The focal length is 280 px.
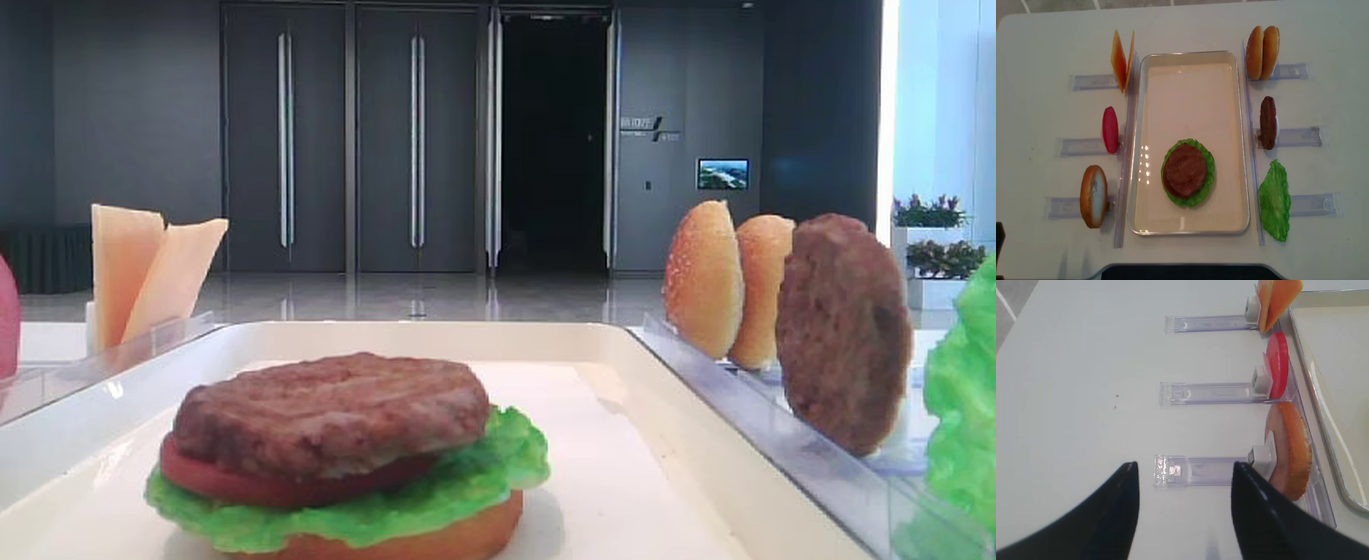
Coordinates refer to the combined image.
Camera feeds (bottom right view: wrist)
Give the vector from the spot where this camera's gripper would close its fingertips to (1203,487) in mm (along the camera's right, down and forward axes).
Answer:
(22, 61, 197)

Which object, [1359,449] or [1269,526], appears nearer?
[1269,526]

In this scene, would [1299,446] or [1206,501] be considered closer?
[1299,446]

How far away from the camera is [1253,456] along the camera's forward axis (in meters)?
0.296

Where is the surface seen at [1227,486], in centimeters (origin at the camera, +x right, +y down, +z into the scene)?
(4.9, 8.7, 31.8)

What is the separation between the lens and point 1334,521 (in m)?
0.291

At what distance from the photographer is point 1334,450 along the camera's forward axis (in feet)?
1.071

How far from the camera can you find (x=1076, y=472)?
1.109 ft

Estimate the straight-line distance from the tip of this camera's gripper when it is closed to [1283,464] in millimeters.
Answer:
163

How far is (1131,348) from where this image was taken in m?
0.459

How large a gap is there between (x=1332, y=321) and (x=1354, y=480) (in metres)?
0.275

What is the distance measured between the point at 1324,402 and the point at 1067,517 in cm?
37.1

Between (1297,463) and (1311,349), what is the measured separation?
0.261 metres

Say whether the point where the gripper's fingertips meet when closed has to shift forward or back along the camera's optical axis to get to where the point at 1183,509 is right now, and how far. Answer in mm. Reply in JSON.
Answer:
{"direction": "forward", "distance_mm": 185}

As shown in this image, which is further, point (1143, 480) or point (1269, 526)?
point (1143, 480)

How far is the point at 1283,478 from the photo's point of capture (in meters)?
0.256

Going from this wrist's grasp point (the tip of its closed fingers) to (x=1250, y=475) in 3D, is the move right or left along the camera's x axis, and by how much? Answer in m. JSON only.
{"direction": "right", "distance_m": 0.023}

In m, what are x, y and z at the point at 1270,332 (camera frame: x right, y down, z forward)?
(0.141, -0.121, 0.461)

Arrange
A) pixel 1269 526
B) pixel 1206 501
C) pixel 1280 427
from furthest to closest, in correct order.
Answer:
pixel 1206 501 → pixel 1280 427 → pixel 1269 526

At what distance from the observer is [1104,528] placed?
7.3cm

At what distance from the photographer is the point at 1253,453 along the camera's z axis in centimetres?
29.7

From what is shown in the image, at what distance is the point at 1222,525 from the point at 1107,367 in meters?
0.278

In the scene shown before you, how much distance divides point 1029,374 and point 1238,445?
32.9 centimetres

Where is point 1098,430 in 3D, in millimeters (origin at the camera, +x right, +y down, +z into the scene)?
(-110, 30, 370)

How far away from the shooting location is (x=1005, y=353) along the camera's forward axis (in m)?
0.472

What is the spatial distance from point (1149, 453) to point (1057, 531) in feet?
0.915

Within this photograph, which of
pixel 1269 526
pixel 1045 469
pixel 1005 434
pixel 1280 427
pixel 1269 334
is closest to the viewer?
pixel 1269 526
